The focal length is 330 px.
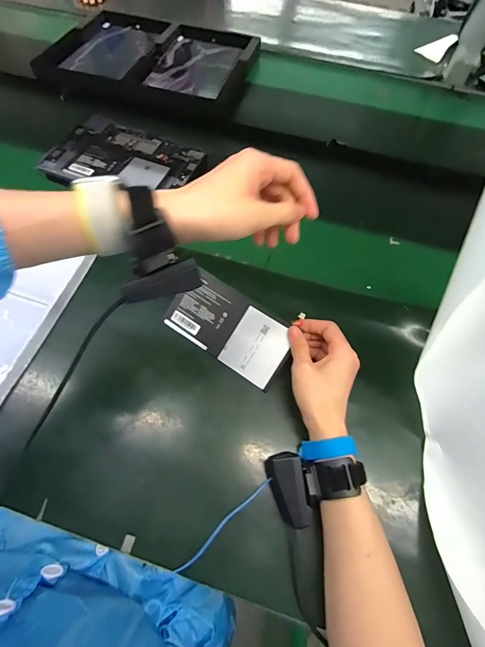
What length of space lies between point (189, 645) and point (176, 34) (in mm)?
1163

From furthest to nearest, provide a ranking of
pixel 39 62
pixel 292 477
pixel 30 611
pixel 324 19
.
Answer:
pixel 324 19
pixel 39 62
pixel 292 477
pixel 30 611

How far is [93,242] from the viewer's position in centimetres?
25.7

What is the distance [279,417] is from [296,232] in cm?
22.3

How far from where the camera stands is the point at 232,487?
1.232ft

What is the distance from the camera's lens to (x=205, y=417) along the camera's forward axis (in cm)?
41.9

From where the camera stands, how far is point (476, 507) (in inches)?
13.52

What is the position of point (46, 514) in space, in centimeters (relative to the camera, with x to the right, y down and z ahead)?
(-21.4, 20.9, 35.8)

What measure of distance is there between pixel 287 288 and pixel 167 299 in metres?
0.174

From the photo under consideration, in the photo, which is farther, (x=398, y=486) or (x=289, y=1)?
(x=289, y=1)

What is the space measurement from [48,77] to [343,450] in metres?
0.947

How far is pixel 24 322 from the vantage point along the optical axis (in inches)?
20.74

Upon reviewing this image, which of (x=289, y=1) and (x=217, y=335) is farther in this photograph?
(x=289, y=1)

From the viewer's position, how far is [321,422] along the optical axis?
13.77 inches

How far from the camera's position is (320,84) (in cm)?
81.3

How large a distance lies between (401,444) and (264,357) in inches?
7.63

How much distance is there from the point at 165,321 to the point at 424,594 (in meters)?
0.421

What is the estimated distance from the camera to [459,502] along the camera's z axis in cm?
35.4

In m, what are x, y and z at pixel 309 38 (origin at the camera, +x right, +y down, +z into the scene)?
(0.187, -0.802, 0.941)

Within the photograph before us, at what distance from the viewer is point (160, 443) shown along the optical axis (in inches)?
16.00

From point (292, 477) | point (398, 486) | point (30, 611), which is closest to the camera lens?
point (30, 611)

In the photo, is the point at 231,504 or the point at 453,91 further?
the point at 453,91

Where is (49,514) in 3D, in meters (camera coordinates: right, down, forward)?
(-0.211, 0.209, 0.359)
